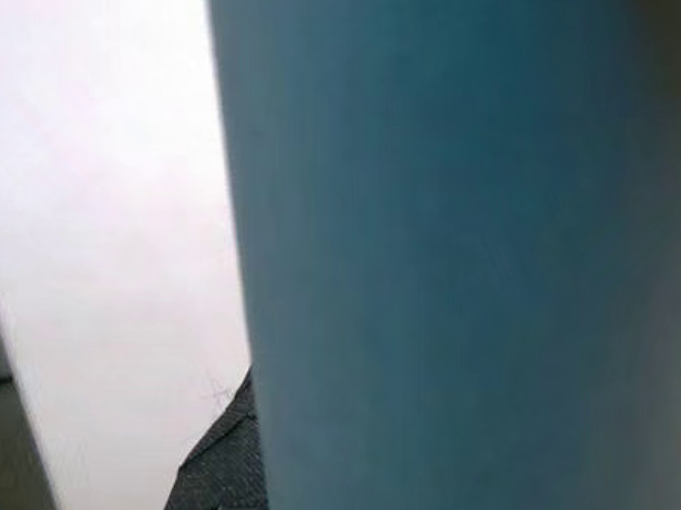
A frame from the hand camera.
i need the depth for the leg at pixel x=473, y=268
A rough figure will do. Say it as you would aloud.
five centimetres

Please compute the straight-line distance between the surface at x=311, y=223 and the surface at x=637, y=484. A rough figure will do. Say it as you would aloud.
four centimetres

Say the depth of the surface at x=497, y=414. A rough figure will do. Say it as you would aloud.
five centimetres

Measure how far the surface at x=427, y=178 and the surface at x=247, y=3 are from each other. A rough figure will do. Say it as you would aloud.
two centimetres

Based on this photo, what's the distance between the surface at x=508, y=162 and the leg at pixel x=473, y=268? A rough figure will do. Say it as you would aloud.
one centimetre

From where this photo was taken, how far away is the surface at x=456, y=108? A rough figure will do. Say it as you would aloud.
four centimetres

Please report the distance between the lens and the surface at x=311, y=223. A rough figure will do. Say it as you would aloud.
six centimetres

How much is the distance from the surface at x=456, y=108 to the surface at x=497, y=414? A rough figure will do. Say it as you would aloud.
three centimetres

